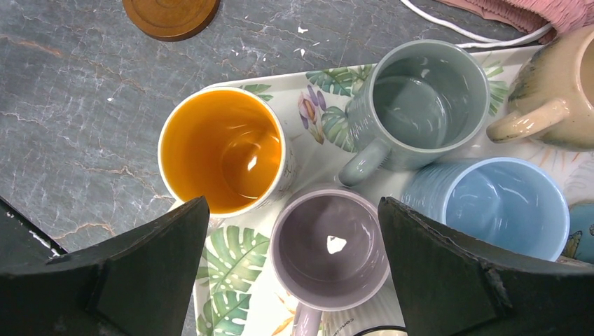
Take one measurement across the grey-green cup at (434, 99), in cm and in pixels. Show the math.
Real size ≈ 12.5 cm
Edge pixels: (348, 122), (488, 85)
Size in the image = √((488 − 348)² + (122 − 85)²) = 145 px
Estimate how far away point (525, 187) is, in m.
0.239
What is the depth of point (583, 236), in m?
0.260
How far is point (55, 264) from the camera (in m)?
0.069
